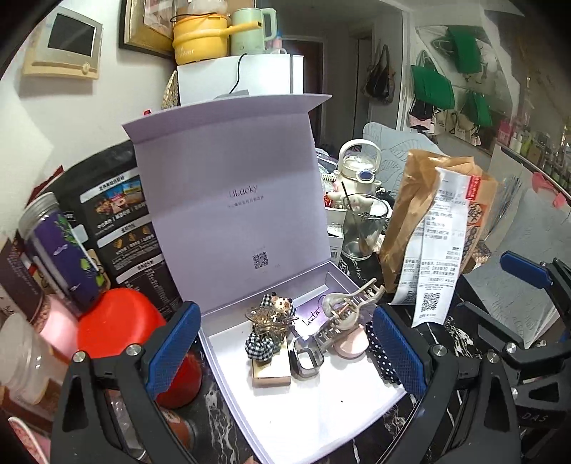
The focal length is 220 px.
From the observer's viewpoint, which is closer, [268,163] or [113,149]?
[113,149]

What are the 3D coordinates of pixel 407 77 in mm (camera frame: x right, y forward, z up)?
(997, 1193, 1339)

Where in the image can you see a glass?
(362, 228)

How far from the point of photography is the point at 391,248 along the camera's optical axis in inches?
13.72

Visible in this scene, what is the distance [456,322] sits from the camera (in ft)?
0.929

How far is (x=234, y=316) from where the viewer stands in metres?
0.290

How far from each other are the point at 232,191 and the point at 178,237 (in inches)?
3.15

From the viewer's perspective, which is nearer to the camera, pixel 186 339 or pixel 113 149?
pixel 186 339

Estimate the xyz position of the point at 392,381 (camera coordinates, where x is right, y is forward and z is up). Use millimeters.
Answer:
(145, 224, -188)

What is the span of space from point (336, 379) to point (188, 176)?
0.999 feet

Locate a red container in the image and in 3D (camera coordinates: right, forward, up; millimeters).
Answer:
(121, 325), at (-140, 139, -72)

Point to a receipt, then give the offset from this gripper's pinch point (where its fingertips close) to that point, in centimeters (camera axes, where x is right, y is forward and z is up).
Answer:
(435, 228), offset (21.7, 13.0, 5.4)

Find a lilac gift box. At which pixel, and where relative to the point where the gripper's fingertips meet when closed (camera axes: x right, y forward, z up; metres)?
[321, 424], offset (0.045, 0.062, -0.186)

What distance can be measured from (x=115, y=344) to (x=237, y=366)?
0.171 metres

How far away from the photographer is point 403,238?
0.288 metres

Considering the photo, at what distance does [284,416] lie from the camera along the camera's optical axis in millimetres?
203

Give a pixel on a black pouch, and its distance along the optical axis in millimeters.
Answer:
(125, 221), 194 millimeters

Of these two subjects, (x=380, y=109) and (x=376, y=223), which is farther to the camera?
(x=380, y=109)

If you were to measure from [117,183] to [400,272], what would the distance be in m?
0.407

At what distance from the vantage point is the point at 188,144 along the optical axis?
0.204 m

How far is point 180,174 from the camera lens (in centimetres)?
20.8

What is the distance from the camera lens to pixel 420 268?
0.902 feet

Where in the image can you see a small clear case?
[306,361]
